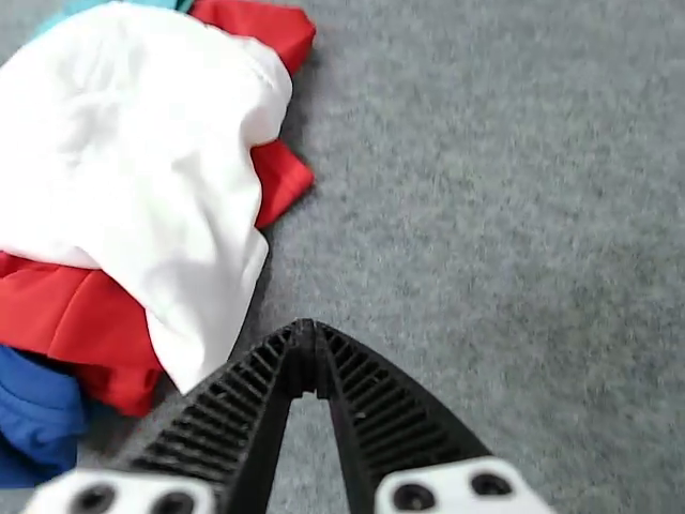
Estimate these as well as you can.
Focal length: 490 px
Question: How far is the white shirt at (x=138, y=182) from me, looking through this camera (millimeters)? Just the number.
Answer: 259

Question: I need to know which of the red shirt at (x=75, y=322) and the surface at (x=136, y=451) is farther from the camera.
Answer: red shirt at (x=75, y=322)

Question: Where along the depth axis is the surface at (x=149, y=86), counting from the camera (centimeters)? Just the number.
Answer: 28.4

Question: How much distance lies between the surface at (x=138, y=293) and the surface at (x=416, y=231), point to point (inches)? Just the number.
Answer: 6.3

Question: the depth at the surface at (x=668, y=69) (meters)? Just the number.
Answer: 0.307

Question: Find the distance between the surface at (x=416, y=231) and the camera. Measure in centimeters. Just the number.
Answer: 29.6

